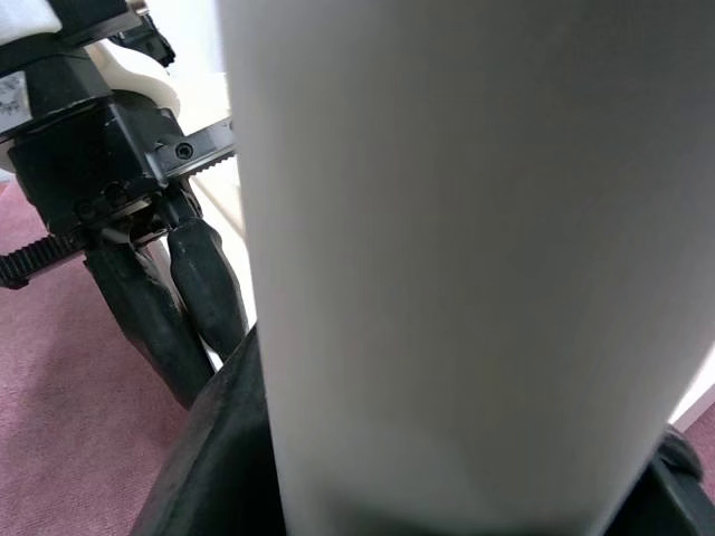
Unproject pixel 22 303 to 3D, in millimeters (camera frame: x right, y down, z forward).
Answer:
(-198, 27, 264)

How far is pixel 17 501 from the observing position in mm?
173

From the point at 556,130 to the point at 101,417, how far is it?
0.738 ft

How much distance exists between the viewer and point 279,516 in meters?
0.070

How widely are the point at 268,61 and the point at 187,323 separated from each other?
13.0 cm

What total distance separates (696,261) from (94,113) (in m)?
0.143

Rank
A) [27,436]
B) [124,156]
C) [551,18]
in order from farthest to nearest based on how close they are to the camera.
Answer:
[27,436] → [124,156] → [551,18]

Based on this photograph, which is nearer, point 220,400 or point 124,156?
point 220,400

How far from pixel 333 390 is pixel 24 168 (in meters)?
0.123

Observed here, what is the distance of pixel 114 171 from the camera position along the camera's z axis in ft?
0.443

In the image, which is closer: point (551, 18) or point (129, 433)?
point (551, 18)

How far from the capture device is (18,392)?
213 millimetres

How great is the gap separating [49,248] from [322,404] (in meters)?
0.133

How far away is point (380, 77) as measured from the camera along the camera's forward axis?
4.4 centimetres

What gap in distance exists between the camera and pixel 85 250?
0.480 ft

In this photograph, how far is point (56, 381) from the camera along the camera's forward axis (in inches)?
8.60

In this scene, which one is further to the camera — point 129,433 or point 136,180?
point 129,433

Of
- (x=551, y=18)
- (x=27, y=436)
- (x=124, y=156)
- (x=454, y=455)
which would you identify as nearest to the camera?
(x=551, y=18)

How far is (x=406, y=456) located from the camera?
63 mm

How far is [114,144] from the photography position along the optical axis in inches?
5.19

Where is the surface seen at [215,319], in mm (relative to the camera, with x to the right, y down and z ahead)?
(-50, 21, 156)

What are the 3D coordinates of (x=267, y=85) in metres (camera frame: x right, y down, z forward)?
(-0.010, -0.019, 0.049)

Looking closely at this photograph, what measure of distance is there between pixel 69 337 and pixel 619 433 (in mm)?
265
